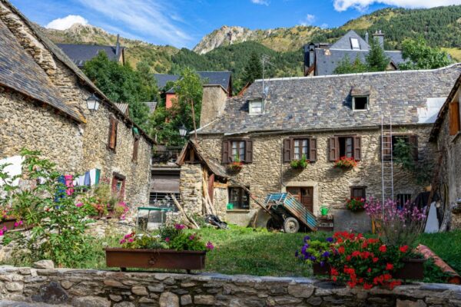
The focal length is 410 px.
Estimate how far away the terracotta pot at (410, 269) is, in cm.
431.2
